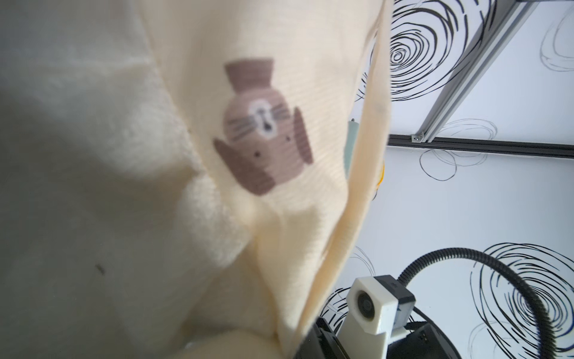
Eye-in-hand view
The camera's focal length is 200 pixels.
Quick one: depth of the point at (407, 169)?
0.731 m
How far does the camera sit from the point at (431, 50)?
0.478 m
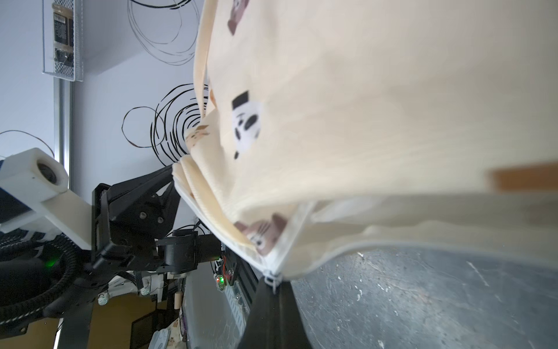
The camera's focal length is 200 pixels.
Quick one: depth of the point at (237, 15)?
0.150 m
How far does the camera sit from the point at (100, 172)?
0.611 m
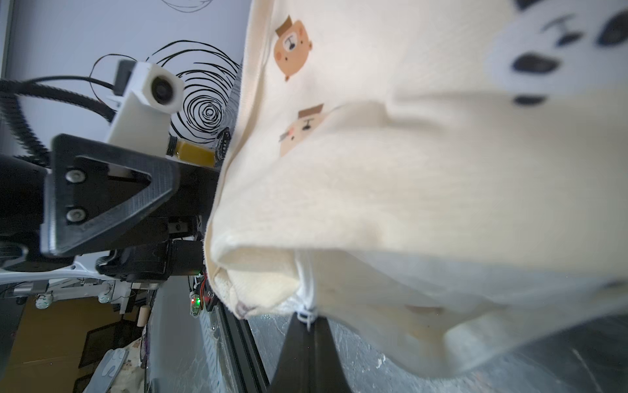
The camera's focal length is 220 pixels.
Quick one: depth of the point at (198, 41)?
0.538 m
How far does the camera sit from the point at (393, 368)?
0.155 m
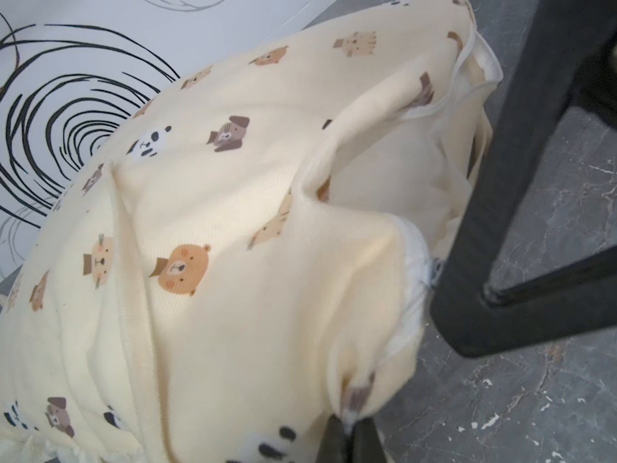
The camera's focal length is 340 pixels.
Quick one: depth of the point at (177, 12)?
0.485 m
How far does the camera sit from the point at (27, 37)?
0.445 m
